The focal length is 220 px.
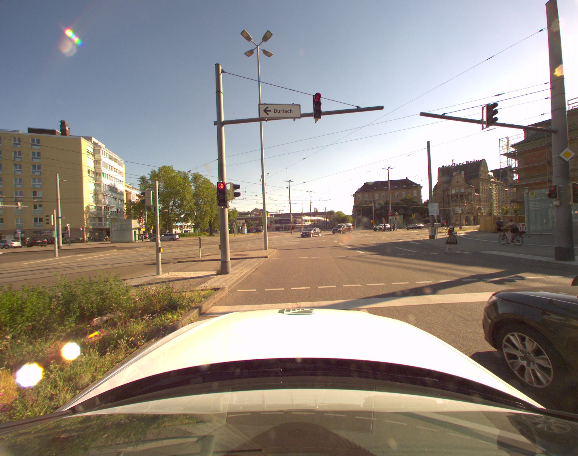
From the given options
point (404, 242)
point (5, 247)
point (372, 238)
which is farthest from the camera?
point (5, 247)

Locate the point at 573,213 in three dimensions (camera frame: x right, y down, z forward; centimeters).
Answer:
(2366, -110, 1822)

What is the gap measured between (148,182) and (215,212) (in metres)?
19.4

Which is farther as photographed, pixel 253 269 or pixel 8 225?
pixel 8 225

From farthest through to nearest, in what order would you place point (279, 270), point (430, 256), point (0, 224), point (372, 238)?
point (0, 224)
point (372, 238)
point (430, 256)
point (279, 270)

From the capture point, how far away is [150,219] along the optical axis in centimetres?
5481

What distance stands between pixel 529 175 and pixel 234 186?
3698 cm

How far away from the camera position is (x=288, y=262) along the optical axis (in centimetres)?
993

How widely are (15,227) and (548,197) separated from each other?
75.4 metres

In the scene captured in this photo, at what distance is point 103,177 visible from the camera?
173 ft

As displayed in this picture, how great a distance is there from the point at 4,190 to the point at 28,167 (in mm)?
6111

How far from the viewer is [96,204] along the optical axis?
169 ft

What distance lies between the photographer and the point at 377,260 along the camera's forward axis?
9961 mm

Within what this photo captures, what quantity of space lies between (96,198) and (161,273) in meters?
61.3

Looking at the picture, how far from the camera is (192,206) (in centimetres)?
6185

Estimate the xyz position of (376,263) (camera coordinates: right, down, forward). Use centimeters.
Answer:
(356, 156, 920)

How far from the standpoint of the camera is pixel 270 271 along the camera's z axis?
26.0 ft

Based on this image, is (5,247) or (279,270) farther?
(5,247)

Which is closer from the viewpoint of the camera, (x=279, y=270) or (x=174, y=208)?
(x=279, y=270)

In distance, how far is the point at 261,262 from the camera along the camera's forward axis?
9789 millimetres

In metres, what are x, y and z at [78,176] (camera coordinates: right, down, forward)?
(-46.39, -10.78, 46.83)

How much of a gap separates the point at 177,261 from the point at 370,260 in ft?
32.8

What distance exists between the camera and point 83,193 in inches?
1867
